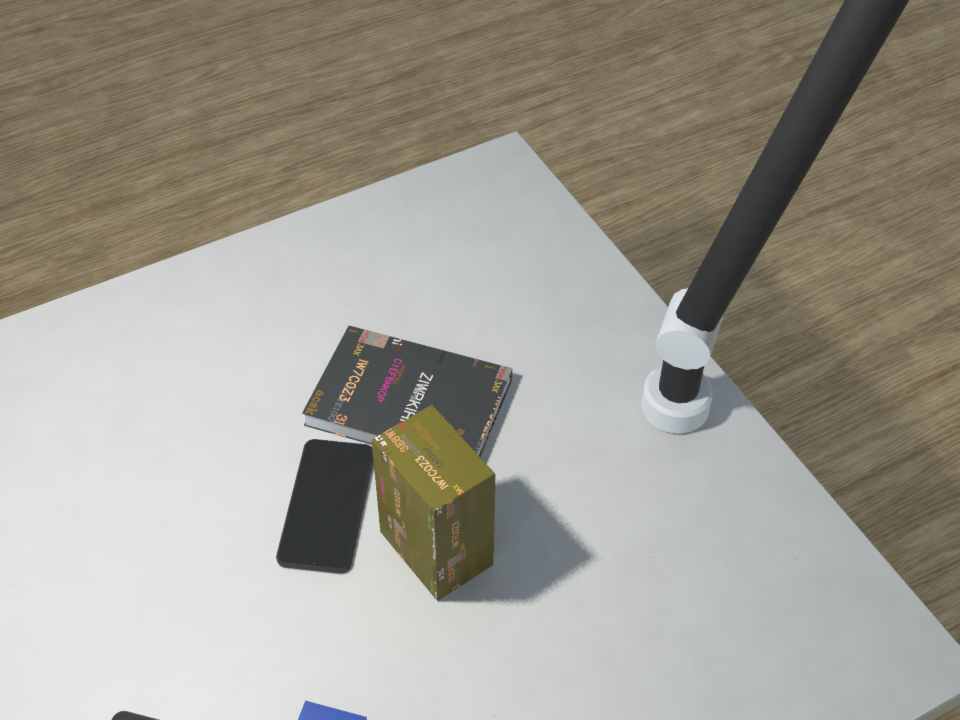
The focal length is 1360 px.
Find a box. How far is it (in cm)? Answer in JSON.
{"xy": [435, 501], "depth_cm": 116.0}
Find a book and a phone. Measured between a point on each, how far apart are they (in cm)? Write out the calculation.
Book: at (402, 386), depth ≈ 140.7 cm
Phone: at (326, 506), depth ≈ 132.8 cm
Offset across the image ≈ 13.5 cm
Depth offset = 140.7 - 132.8 = 7.9 cm
Distance = √(offset across the image² + depth offset²) = √(13.5² + 7.9²) = 15.6 cm
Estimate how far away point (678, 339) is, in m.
1.294
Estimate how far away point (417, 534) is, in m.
1.222
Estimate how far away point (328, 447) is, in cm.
137.3
